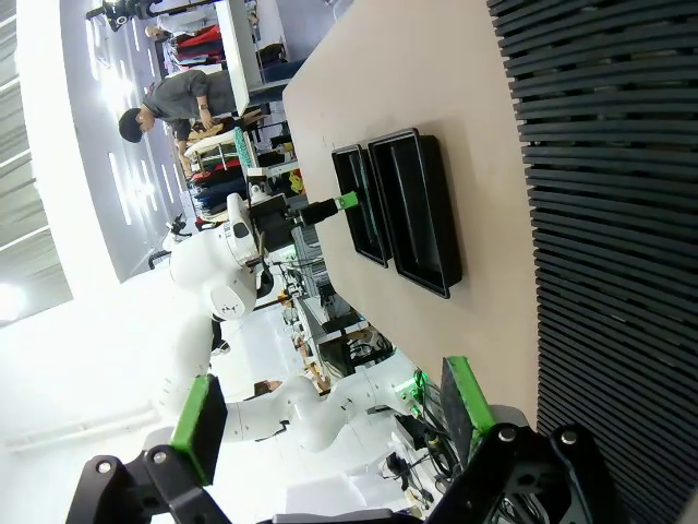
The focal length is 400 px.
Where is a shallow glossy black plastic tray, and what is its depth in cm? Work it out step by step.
Pixel: (406, 157)
Opposite edges: (399, 132), (438, 294)
Size in pixels = √((438 − 399)² + (294 − 132)²) = 167 px
Physical size ≈ 19.3 cm
Depth = focal length × physical size / size in pixels = 400 × 19.3 / 167 = 46.2 cm
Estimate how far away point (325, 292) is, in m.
2.83
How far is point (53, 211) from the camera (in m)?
3.20
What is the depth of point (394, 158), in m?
0.50
